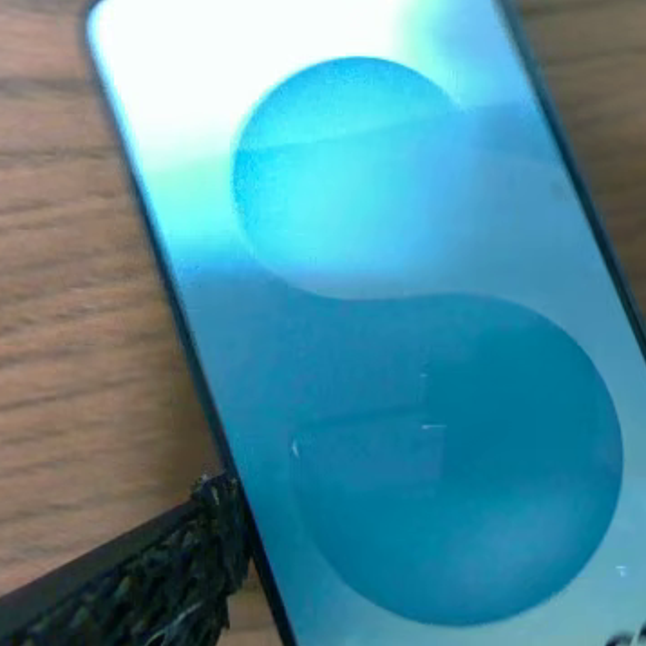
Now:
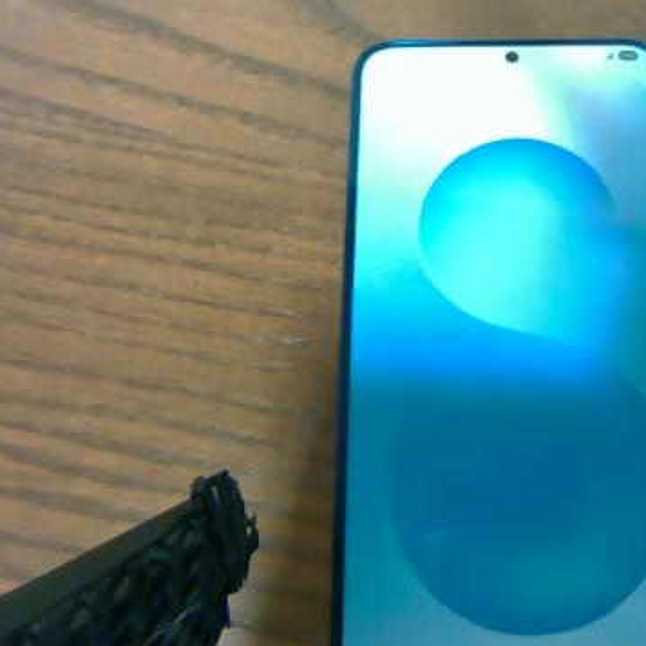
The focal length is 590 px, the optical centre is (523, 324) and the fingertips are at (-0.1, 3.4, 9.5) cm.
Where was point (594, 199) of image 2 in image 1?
[434, 110]
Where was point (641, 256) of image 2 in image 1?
[505, 161]
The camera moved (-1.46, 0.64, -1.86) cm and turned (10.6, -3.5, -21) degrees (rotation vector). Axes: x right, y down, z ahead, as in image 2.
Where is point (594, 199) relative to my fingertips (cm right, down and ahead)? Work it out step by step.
Match in image 1: (434, 110)
Lens distortion: small
Corrected for the turn = (434, 110) rotated by (-10.6, 3.5, 21) degrees = (532, 215)
Shift in x = 532 − 594 = -62 px
Pixels from centre = 532 − 523 = 9 px
Depth = (focal length × move right − pixels from centre × move ahead) ÷ shift = (590 × (-1.46) − 9 × (-1.86)) ÷ (-62) = (-861.4 − (-16.74)) ÷ (-62) = -844.66 ÷ (-62) = 13.6 cm
Right of the camera = (x − centre x) × depth ÷ focal length = (594 − 523) × 13.6 ÷ 590 = 1.6 cm
Down from the camera = (y − centre y) × depth ÷ focal length = (199 − 324) × 13.6 ÷ 590 = -2.9 cm
Offset = (right, down, depth) − fingertips = (1.6, -2.9, 13.6) − (-0.1, 3.4, 9.5) = (1.7, -6.3, 4.1) cm
Is that point where the fingertips would close? no
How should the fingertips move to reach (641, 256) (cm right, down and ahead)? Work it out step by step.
Match in image 1: (505, 161)
Lens distortion: small
Corrected for the turn = (505, 161) rotated by (-10.6, 3.5, 21) degrees = (579, 282)
Shift in x = 579 − 641 = -62 px
Pixels from centre = 579 − 523 = 56 px
Depth = (focal length × move right − pixels from centre × move ahead) ÷ shift = (590 × (-1.46) − 56 × (-1.86)) ÷ (-62) = (-861.4 − (-104.16)) ÷ (-62) = -757.24 ÷ (-62) = 12.2 cm
Right of the camera = (x − centre x) × depth ÷ focal length = (641 − 523) × 12.2 ÷ 590 = 2.4 cm
Down from the camera = (y − centre y) × depth ÷ focal length = (256 − 324) × 12.2 ÷ 590 = -1.4 cm
Offset = (right, down, depth) − fingertips = (2.4, -1.4, 12.2) − (-0.1, 3.4, 9.5) = (2.5, -4.8, 2.7) cm
Is that point where the fingertips would close? no
